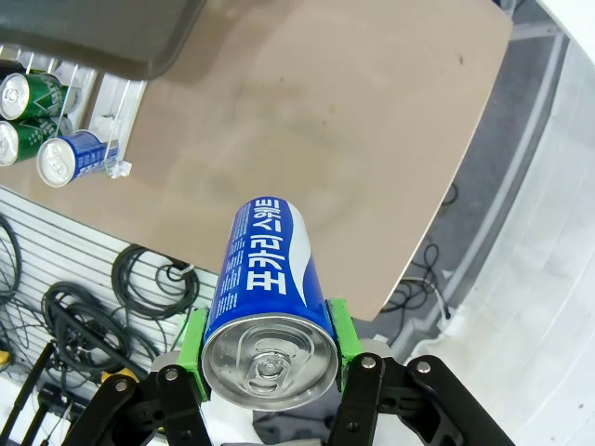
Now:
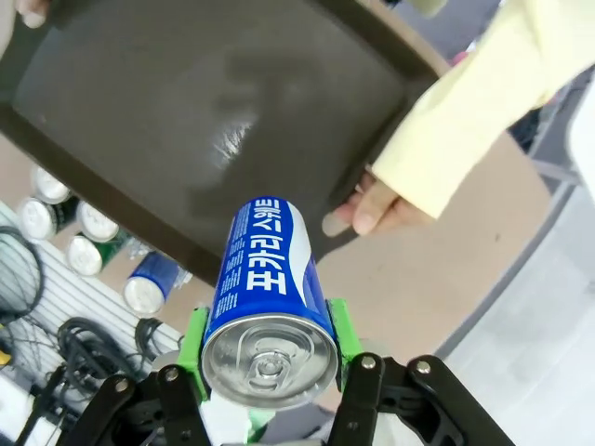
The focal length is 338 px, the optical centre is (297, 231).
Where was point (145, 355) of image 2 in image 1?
[128, 307]
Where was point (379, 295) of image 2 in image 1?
[345, 145]
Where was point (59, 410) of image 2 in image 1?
[64, 399]
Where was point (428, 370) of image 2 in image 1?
on the gripper
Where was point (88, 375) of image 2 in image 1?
[79, 348]
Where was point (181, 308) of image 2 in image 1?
[130, 212]
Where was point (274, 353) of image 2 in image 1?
moved
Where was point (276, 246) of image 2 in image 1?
moved
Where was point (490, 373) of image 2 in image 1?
[525, 281]
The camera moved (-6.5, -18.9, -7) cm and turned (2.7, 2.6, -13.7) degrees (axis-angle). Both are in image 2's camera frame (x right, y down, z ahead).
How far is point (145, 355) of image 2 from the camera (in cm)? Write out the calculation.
Match in image 1: (128, 307)
Lens distortion: too large to triangulate
Depth by eye ≈ 68.0 cm
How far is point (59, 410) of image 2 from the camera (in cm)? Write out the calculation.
Match in image 1: (64, 399)
Lens distortion: too large to triangulate
Depth by eye ≈ 68.1 cm
